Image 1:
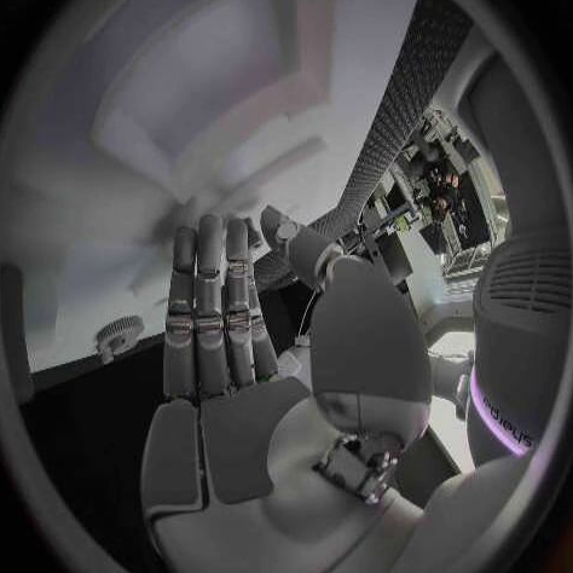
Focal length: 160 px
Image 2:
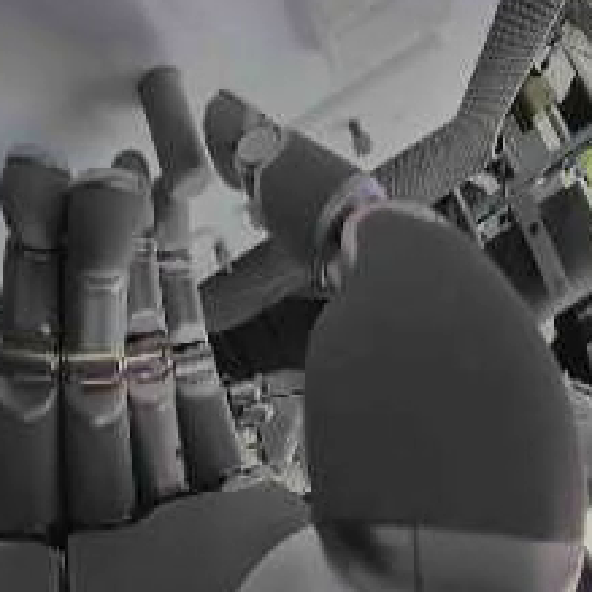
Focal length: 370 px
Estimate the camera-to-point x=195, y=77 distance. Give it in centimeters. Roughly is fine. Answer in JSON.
{"answer_cm": 14}

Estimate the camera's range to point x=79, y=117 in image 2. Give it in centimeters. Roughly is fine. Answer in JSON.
{"answer_cm": 11}

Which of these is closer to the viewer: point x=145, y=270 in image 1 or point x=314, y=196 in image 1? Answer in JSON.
{"answer": "point x=145, y=270 in image 1"}

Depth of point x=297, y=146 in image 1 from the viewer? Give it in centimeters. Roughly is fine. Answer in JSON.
{"answer_cm": 9}

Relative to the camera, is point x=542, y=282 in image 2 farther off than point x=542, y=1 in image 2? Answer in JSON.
{"answer": true}

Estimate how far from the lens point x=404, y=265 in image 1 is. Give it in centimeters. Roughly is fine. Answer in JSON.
{"answer_cm": 117}

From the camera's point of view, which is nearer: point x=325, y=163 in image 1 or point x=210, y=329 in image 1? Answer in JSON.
{"answer": "point x=210, y=329 in image 1"}

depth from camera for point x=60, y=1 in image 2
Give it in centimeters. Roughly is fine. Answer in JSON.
{"answer_cm": 7}

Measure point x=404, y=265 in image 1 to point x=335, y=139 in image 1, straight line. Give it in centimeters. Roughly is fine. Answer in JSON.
{"answer_cm": 144}

